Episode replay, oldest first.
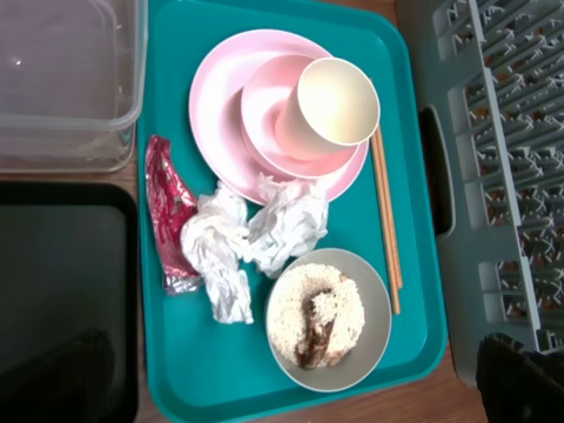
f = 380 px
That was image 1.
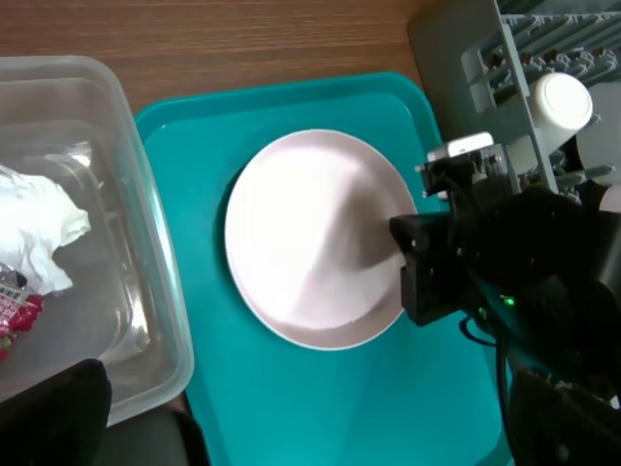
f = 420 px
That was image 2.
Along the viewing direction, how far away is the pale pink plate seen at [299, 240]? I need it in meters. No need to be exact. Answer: 0.36m.
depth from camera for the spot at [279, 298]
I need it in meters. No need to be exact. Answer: 0.35m.
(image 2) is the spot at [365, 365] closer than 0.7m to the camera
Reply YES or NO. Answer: YES.
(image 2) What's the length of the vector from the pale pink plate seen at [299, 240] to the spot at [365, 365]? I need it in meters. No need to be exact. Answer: 0.13m.
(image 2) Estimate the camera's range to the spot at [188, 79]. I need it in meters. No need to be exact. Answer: 0.35m.
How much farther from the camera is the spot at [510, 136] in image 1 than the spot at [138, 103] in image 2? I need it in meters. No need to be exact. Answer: 0.15m.
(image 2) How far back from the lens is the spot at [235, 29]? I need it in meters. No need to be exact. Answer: 0.37m.
